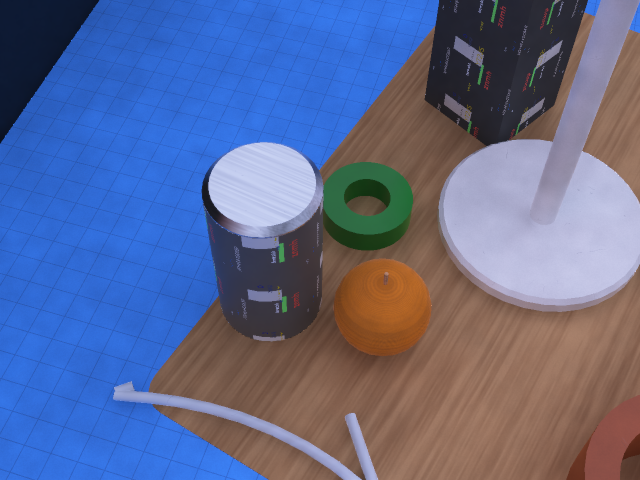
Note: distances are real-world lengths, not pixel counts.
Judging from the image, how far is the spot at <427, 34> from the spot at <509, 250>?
About 22.9cm, straight-line.

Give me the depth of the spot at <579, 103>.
Somewhere near 49.1cm.

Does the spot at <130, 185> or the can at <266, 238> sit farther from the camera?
The spot at <130, 185> is the farther one.

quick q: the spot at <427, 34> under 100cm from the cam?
Yep

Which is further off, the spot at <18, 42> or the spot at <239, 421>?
The spot at <18, 42> is the more distant one.

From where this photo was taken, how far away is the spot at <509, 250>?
I'd estimate 57.2cm.

